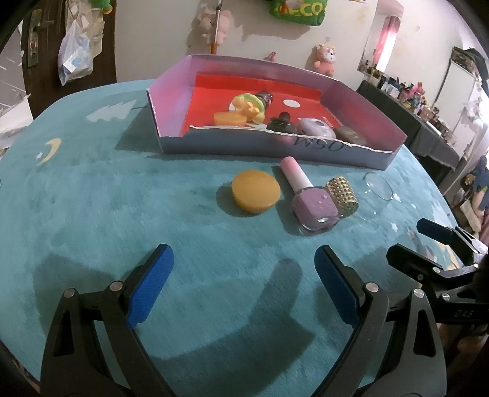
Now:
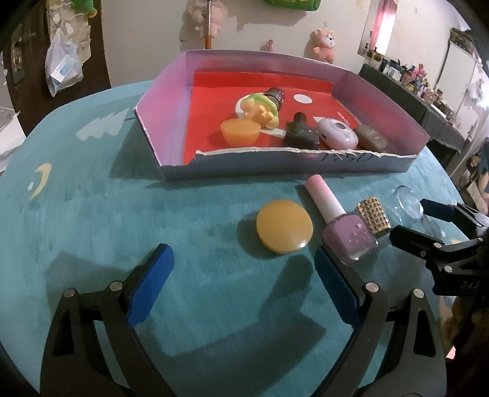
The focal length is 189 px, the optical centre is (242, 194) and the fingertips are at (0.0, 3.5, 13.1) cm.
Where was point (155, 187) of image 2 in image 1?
[153, 157]
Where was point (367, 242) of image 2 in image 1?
[331, 210]
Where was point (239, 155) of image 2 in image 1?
[223, 132]
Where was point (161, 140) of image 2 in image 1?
[163, 122]
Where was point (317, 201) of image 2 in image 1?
[288, 176]
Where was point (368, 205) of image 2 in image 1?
[336, 183]
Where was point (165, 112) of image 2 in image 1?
[169, 101]
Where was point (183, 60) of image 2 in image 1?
[188, 62]
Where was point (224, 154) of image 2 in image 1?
[211, 129]
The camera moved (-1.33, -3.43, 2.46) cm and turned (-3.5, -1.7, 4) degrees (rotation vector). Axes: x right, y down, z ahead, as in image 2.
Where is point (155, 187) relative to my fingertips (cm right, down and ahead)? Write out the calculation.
Match in image 1: (153, 157)
Lens distortion: small
Without the rotation = (153, 157) rotated by (3.5, 1.7, -4) degrees = (156, 152)
Disparity in y = 152 - 187 = -35 px
Pixels from centre = 152 - 194 = -42 px
Depth = (focal length × move down - pixels from centre × move ahead) / disparity = (189 × (-3.43) - (-42) × 2.46) / (-35) = (-648.27 - (-103.32)) / (-35) = -544.95 / (-35) = 15.6 cm
Right of the camera ≈ -7.8 cm
Down from the camera ≈ -0.7 cm
Offset = (right, down, depth) - fingertips = (-7.8, -0.7, 15.6) - (0.0, 3.5, 13.1) = (-7.8, -4.2, 2.5) cm
Is that point where the fingertips would close? no
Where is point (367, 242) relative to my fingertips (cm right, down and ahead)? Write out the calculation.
Match in image 1: (331, 210)
Lens distortion: too large to triangulate
Depth by eye ≈ 11.1 cm
Right of the camera ≈ 8.9 cm
Down from the camera ≈ 3.4 cm
Offset = (right, down, depth) - fingertips = (8.9, 3.4, 11.1) - (0.0, 3.5, 13.1) = (8.9, -0.1, -2.0) cm
Is that point where the fingertips would close? no
